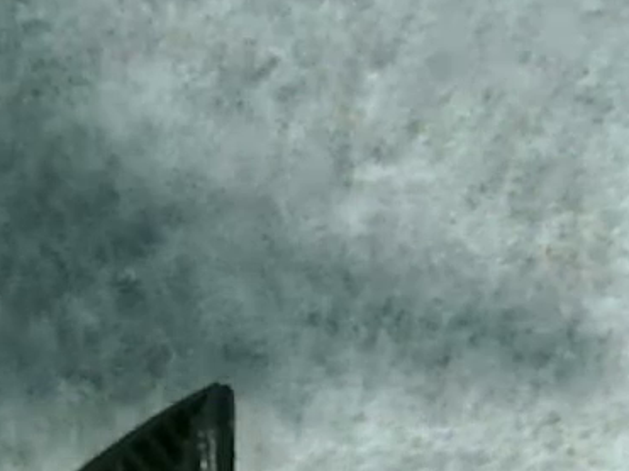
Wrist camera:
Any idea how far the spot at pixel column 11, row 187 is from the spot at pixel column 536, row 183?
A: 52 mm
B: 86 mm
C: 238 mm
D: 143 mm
B
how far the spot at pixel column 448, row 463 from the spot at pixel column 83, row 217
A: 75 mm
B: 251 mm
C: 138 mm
A
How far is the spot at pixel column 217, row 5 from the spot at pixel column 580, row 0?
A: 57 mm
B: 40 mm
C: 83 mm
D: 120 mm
A
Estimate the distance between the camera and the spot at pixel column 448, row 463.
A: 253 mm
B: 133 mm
B
